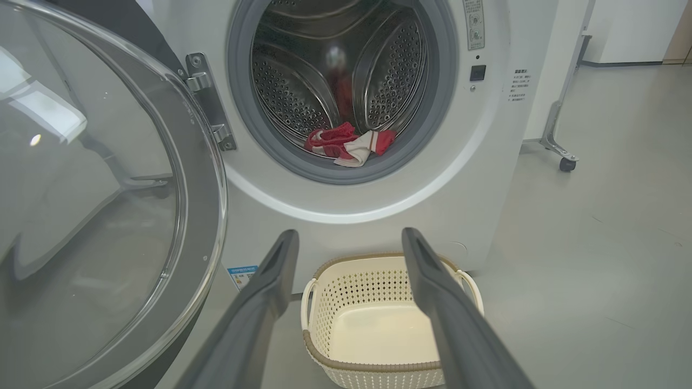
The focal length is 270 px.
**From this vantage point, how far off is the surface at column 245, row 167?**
42.9 cm

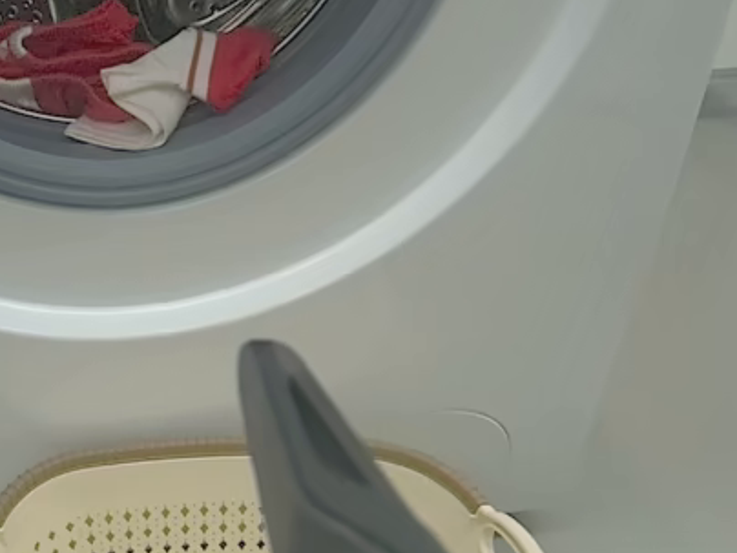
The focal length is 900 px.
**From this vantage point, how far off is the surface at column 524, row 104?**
47.5 cm

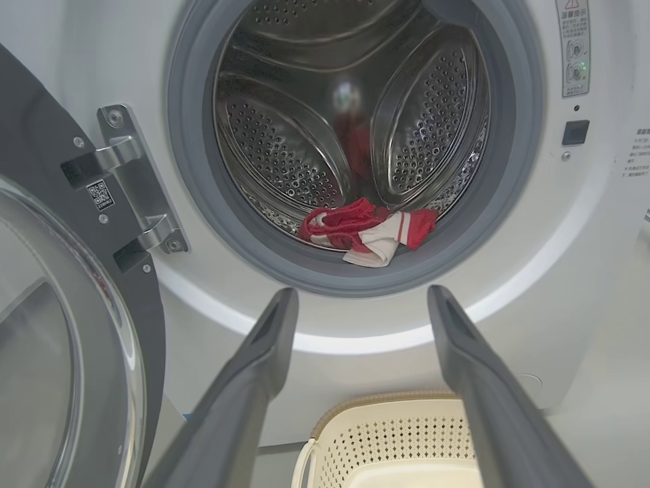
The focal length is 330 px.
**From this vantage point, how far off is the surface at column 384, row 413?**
42.4 cm

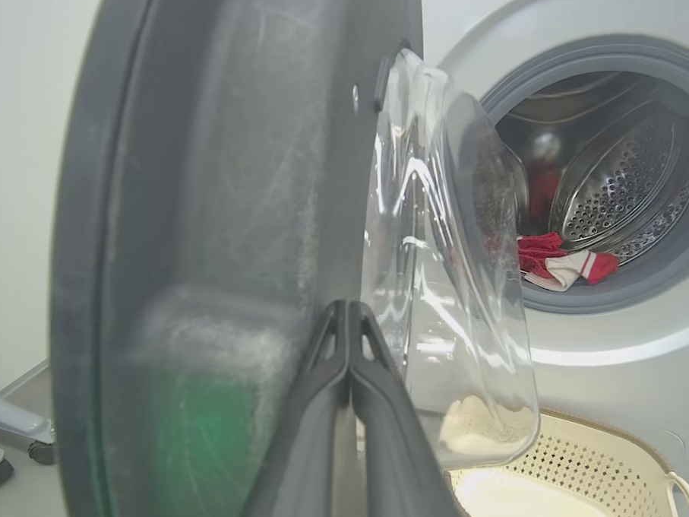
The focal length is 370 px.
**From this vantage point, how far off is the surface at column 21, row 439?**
66.2 cm

